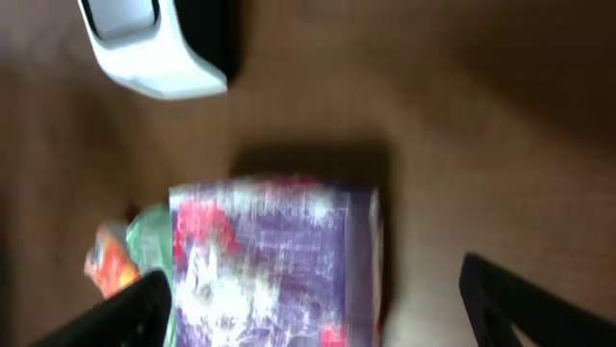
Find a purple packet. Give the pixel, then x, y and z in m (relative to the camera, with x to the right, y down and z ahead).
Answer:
[274, 260], at (-0.015, 0.045, 0.158)

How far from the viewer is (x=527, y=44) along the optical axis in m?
0.16

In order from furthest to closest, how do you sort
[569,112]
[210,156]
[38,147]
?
[38,147], [210,156], [569,112]

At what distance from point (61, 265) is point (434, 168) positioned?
428mm

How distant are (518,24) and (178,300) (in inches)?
9.78

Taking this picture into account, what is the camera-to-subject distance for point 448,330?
0.589ft

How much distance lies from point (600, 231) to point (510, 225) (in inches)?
1.41

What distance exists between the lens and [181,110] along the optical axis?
0.892 ft

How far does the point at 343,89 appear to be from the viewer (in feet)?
0.67

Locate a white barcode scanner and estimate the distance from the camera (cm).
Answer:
(155, 43), 19.2 cm

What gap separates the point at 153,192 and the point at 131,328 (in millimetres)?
236

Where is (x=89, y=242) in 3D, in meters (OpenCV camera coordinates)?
(-0.237, 0.077, 0.341)

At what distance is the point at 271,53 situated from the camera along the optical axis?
22.8 centimetres

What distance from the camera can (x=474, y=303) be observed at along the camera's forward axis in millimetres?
87

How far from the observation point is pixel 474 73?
0.17m

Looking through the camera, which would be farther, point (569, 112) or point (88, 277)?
point (88, 277)

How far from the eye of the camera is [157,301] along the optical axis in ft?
0.29

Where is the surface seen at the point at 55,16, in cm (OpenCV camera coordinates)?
(-28.9, -17.9, 35.8)
